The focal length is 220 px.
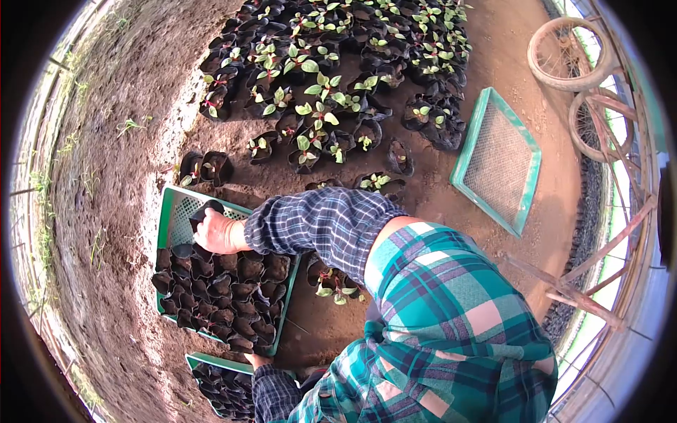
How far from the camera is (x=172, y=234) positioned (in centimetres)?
50.3

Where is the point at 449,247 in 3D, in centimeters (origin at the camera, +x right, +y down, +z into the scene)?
(9.4, 2.7, 17.5)

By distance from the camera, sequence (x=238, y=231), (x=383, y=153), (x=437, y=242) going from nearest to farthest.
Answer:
(x=437, y=242) → (x=238, y=231) → (x=383, y=153)

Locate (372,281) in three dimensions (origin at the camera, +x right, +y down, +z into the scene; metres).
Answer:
(0.029, 0.063, 0.204)

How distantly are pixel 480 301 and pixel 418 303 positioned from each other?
1.86 inches

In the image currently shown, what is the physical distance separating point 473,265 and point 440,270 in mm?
29

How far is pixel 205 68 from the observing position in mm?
408

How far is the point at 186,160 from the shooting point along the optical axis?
1.440 feet

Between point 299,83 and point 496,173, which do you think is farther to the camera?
point 496,173

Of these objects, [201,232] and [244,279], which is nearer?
[201,232]

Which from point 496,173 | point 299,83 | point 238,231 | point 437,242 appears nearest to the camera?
point 437,242

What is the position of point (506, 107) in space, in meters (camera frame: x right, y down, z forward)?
(0.642, -0.432, 0.586)

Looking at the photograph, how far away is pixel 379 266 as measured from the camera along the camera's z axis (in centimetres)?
20.1

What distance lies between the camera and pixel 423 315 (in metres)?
0.14

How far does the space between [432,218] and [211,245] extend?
0.62m

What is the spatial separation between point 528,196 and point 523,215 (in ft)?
0.33

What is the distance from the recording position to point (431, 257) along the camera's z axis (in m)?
0.17

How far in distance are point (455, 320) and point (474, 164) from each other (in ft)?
2.25

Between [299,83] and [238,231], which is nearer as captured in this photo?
[238,231]

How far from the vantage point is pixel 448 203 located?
26.50 inches

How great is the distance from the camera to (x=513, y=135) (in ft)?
2.21

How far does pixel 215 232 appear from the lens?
1.291 feet

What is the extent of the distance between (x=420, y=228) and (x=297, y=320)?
56.2 centimetres
